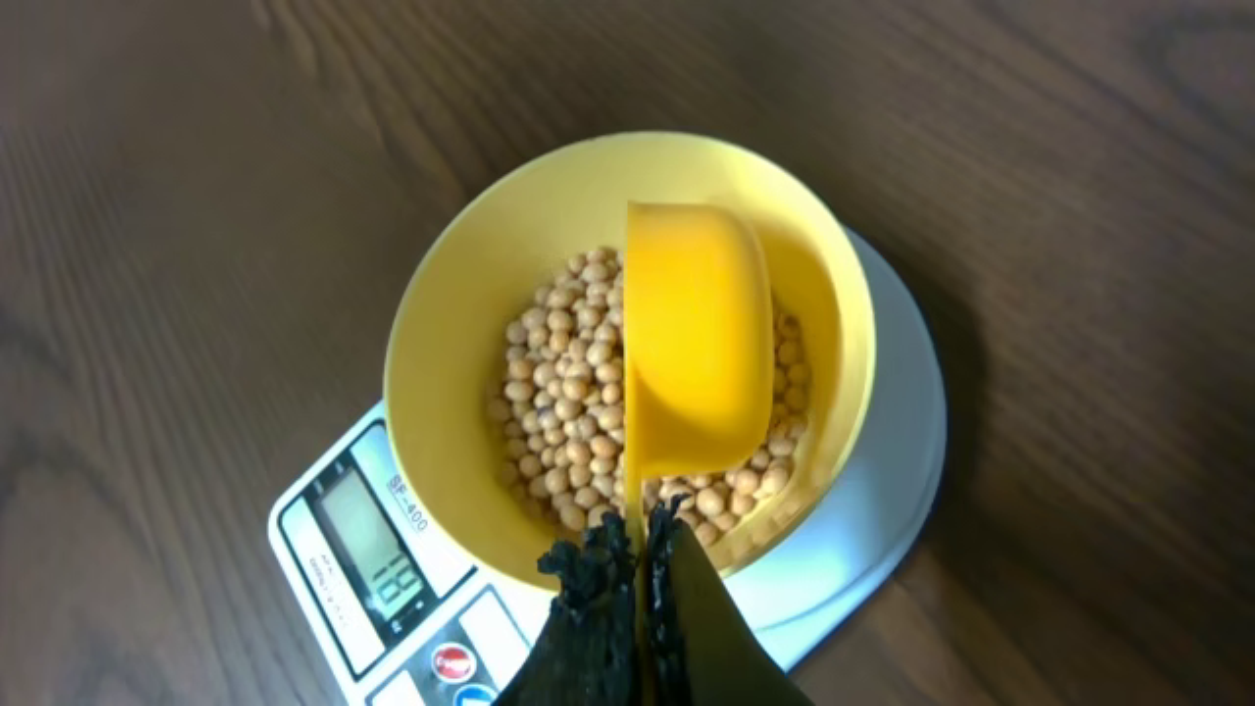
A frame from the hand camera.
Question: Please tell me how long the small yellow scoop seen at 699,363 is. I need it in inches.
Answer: ~2.1 inches.

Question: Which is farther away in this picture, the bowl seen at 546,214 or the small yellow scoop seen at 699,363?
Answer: The bowl.

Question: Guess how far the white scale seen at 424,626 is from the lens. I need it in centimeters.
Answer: ~20.1 centimeters.

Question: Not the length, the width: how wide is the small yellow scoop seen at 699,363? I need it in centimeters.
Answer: ~2.9 centimeters.

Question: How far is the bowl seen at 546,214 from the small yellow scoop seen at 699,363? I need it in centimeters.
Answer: ~9.0 centimeters.

